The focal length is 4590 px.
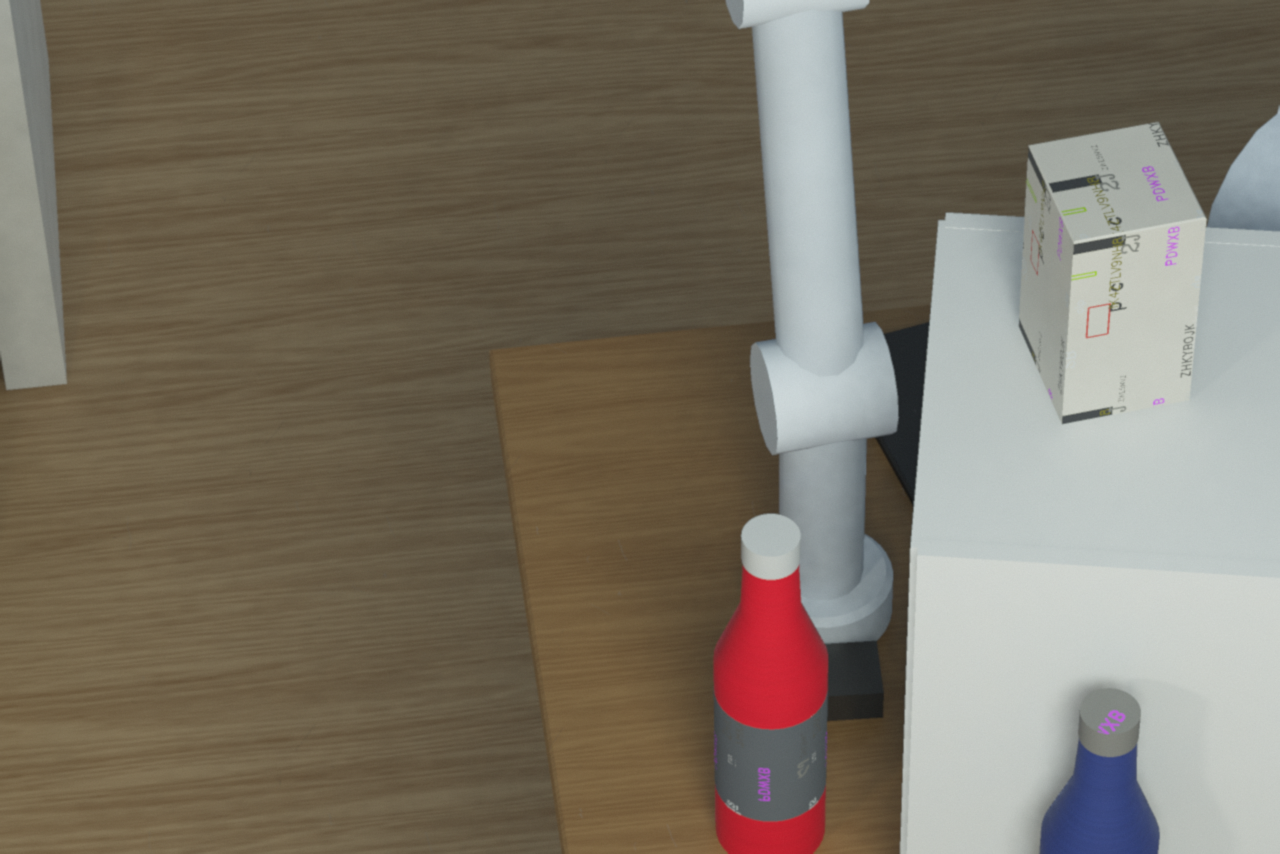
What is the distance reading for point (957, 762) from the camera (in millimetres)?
2338

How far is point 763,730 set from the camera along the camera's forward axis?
7.872ft

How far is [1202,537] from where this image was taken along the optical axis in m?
2.237

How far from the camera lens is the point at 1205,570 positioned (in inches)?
87.43

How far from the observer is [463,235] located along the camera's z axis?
12.526 feet

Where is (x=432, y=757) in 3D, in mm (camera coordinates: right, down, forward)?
(-154, 246, 3417)

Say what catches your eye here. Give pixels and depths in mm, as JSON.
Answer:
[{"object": "box", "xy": [1110, 272], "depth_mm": 2224}]

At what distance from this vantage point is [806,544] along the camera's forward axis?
2.541 metres

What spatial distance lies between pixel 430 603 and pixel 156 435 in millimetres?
291

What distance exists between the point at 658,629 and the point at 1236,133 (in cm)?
142.4

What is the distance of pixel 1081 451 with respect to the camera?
7.479 ft

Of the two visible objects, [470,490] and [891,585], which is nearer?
[891,585]

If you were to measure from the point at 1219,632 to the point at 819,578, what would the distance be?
0.361 m

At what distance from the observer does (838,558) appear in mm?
2549

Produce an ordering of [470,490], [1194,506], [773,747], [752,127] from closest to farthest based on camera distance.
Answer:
[1194,506], [773,747], [470,490], [752,127]

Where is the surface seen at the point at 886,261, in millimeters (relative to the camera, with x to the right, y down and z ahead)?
(203, -137, 3786)

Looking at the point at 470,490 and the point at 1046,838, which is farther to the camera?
the point at 470,490

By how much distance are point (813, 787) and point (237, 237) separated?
1481 mm
